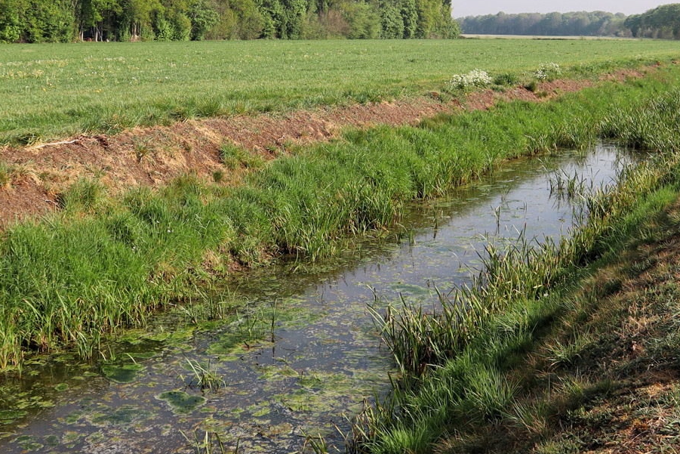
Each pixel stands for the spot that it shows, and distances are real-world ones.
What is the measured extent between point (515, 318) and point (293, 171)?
291 inches

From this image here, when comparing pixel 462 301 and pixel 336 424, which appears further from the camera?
pixel 462 301

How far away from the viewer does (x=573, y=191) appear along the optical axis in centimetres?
1630

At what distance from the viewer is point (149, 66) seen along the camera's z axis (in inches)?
1391

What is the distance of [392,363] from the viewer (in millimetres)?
8534

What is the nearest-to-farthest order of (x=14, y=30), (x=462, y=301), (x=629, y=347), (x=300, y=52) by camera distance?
(x=629, y=347) → (x=462, y=301) → (x=300, y=52) → (x=14, y=30)

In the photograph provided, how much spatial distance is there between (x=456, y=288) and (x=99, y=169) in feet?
21.1

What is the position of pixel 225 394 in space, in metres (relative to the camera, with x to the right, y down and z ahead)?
(-1.26, 1.77, 7.85)

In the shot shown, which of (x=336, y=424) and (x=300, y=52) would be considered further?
(x=300, y=52)

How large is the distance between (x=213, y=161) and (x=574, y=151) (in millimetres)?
13835

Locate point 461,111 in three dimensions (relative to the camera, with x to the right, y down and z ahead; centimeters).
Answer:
(393, -381, 2235)

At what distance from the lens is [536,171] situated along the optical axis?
20.0 meters

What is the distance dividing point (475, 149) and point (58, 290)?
1301 cm

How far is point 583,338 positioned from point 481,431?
1758mm

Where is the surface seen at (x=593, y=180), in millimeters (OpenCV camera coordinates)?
(6504, -1265, 18108)

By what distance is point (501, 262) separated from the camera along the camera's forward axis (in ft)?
34.5

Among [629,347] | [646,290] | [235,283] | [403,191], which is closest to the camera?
[629,347]

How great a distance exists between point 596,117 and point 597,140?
1929 mm

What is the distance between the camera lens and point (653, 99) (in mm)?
31567

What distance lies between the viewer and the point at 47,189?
36.6 ft

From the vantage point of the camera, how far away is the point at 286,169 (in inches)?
572

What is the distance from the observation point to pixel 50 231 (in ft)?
33.4

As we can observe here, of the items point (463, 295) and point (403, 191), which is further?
point (403, 191)
